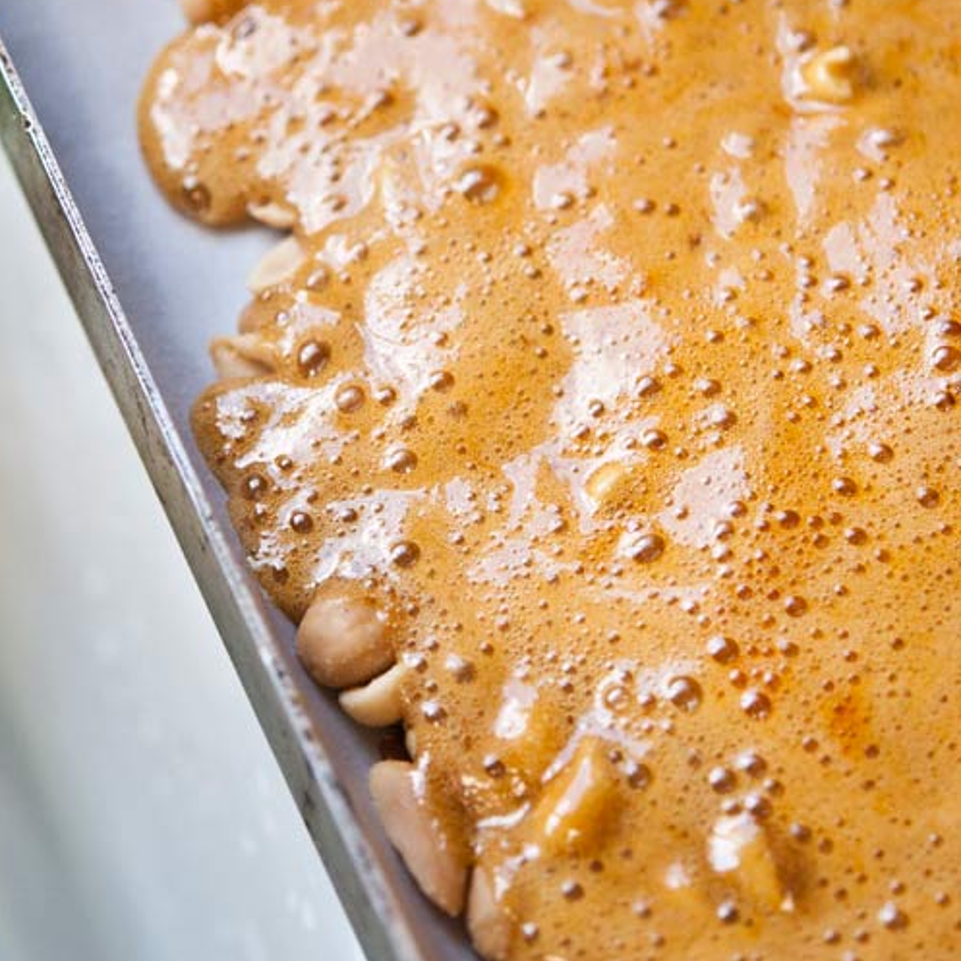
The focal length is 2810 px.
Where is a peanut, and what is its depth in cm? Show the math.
Position in the image: (418, 834)
Opposite edges: (381, 760), (459, 911)
Size in the image = sqrt((459 - 381)^2 + (911 - 760)^2) = 170 px
Actual size: about 1.6 cm
Distance = focal length * actual size / size in the image = 2810 * 1.6 / 170 = 26.4 cm
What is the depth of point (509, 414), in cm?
28.6
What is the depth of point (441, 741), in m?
0.271
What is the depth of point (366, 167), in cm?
30.3
